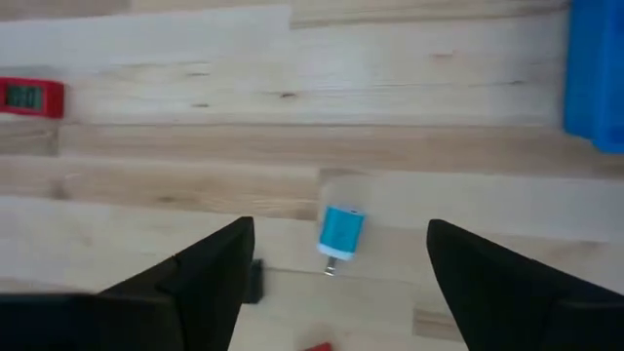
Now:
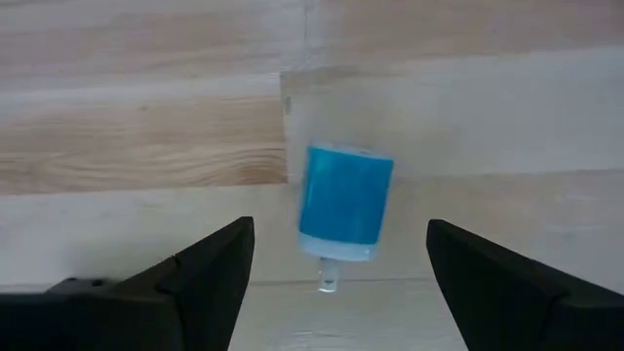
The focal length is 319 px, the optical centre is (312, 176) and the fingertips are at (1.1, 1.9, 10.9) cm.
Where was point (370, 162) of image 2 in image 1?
[352, 216]
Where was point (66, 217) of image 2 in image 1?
[206, 225]
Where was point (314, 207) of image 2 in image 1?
[327, 232]
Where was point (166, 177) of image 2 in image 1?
[258, 211]
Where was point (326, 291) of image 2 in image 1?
[330, 274]
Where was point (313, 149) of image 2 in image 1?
[329, 208]
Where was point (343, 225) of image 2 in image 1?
[338, 240]
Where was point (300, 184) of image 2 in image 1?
[323, 222]
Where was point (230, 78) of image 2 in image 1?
[295, 168]
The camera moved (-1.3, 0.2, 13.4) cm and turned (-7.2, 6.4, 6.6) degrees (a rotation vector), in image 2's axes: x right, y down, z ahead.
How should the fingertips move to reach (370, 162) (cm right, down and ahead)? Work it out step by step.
In image 1: (352, 216)
Lens distortion: small
With the camera's turn undone = (352, 216) rotated by (7.2, -6.4, -6.6) degrees = (318, 173)
Shift in x = 318 - 370 = -52 px
Pixels from centre = 318 - 312 = 6 px
Depth = (focal length * move right - pixels from centre * move ahead) / shift = (319 * (-1.3) - 6 * 13.4) / (-52) = (-414.7 - 80.4) / (-52) = -495.1 / (-52) = 9.5 cm
Right of the camera = (x - centre x) * depth / focal length = (370 - 312) * 9.5 / 319 = 1.7 cm
Down from the camera = (y - centre y) * depth / focal length = (162 - 176) * 9.5 / 319 = -0.4 cm
Offset = (right, down, depth) - fingertips = (1.7, -0.4, 9.5) - (1.1, 1.9, 10.9) = (0.6, -2.3, -1.4) cm
Between the fingers? no
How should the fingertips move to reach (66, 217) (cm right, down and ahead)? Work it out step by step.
In image 1: (206, 225)
Lens distortion: small
With the camera's turn undone = (206, 225) rotated by (7.2, -6.4, -6.6) degrees = (171, 200)
Shift in x = 171 - 66 = 105 px
Pixels from centre = 171 - 312 = -141 px
Depth = (focal length * move right - pixels from centre * move ahead) / shift = (319 * (-1.3) - (-141) * 13.4) / 105 = (-414.7 - (-1889.4)) / 105 = 1474.7 / 105 = 14.0 cm
Right of the camera = (x - centre x) * depth / focal length = (66 - 312) * 14.0 / 319 = -10.8 cm
Down from the camera = (y - centre y) * depth / focal length = (217 - 176) * 14.0 / 319 = 1.8 cm
Offset = (right, down, depth) - fingertips = (-10.8, 1.8, 14.0) - (1.1, 1.9, 10.9) = (-11.9, -0.1, 3.1) cm
Between the fingers? no
